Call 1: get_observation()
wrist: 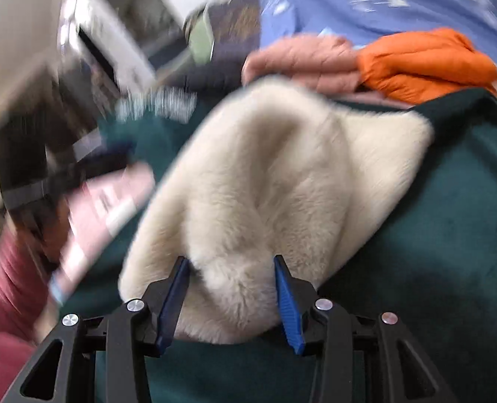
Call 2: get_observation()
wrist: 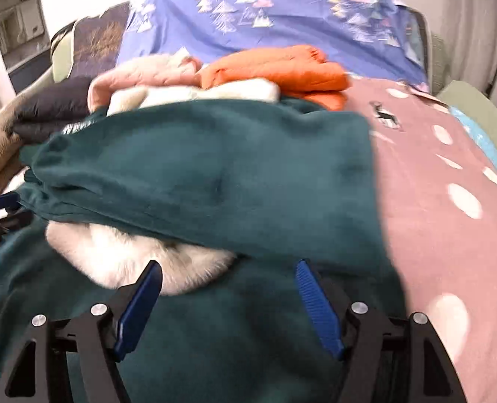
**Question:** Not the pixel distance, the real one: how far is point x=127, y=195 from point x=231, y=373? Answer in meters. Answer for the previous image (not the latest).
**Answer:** 0.388 meters.

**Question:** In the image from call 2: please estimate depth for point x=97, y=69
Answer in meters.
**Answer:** 0.827 meters.

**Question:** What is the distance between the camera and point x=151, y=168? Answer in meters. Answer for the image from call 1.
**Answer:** 0.431 meters.

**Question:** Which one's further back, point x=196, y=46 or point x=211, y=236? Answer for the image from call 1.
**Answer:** Point x=196, y=46.

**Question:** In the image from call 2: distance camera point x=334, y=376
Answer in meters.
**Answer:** 0.108 meters.

